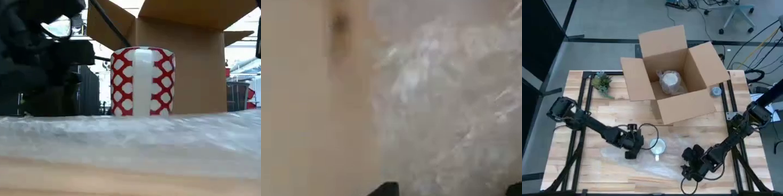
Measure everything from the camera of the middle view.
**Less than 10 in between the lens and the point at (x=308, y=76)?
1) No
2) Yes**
2

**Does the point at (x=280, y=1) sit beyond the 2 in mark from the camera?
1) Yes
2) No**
1

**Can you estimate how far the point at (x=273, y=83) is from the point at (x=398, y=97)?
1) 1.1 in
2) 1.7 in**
2

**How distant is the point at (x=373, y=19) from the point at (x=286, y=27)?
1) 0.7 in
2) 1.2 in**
2

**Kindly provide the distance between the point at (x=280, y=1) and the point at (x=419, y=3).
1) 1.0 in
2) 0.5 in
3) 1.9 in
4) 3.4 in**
3

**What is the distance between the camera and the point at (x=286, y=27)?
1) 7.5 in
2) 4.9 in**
2

